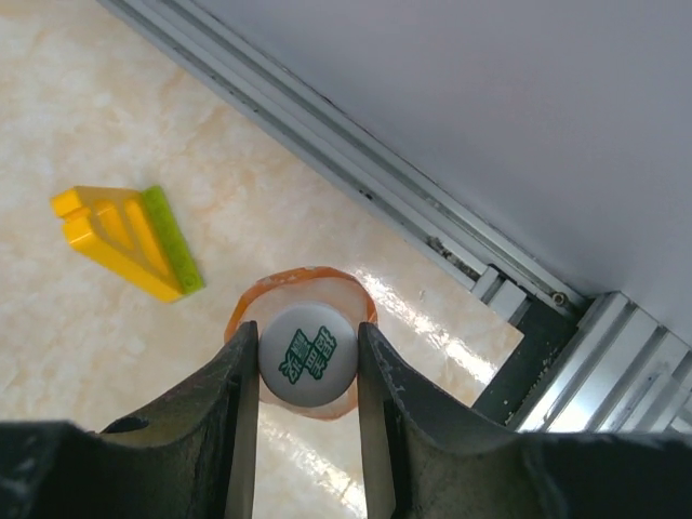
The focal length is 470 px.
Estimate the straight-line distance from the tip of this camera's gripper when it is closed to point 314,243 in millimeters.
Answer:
246

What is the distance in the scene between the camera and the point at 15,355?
0.37 meters

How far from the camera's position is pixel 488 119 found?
0.30 meters

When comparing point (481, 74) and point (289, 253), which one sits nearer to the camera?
point (481, 74)

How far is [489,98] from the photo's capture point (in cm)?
27.7

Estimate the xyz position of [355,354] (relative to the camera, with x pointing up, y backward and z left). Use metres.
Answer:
(-0.026, -0.128, -0.002)

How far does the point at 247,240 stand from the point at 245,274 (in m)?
0.03

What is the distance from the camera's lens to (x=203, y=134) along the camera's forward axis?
1.315 ft

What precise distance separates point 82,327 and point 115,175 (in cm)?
13.1

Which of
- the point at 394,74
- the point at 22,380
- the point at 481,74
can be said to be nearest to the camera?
the point at 481,74

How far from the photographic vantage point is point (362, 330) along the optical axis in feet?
0.43

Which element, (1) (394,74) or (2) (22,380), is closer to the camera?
(1) (394,74)

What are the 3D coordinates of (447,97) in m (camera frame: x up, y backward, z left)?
(0.104, -0.304, -0.065)

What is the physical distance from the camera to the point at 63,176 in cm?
39.3

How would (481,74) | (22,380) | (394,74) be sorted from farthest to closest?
(22,380), (394,74), (481,74)

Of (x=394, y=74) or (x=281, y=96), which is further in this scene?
(x=281, y=96)

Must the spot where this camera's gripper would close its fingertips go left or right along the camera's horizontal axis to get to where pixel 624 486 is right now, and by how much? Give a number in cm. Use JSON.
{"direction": "right", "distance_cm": 3.0}

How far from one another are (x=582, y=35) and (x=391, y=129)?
206 millimetres

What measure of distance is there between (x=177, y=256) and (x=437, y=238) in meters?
0.22

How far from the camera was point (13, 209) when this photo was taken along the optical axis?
0.39 metres

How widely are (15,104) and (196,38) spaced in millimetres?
171

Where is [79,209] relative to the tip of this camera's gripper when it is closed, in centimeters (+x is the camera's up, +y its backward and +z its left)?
(5.0, -10.7, 14.0)

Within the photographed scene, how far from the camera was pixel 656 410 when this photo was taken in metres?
0.38

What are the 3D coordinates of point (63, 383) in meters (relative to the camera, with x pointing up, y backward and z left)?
(-0.102, -0.372, 0.234)

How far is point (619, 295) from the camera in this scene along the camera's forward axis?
0.39 meters

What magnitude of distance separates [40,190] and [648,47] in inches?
17.11

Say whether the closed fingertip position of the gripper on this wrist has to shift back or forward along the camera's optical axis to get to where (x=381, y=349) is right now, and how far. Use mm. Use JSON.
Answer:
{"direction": "back", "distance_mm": 36}
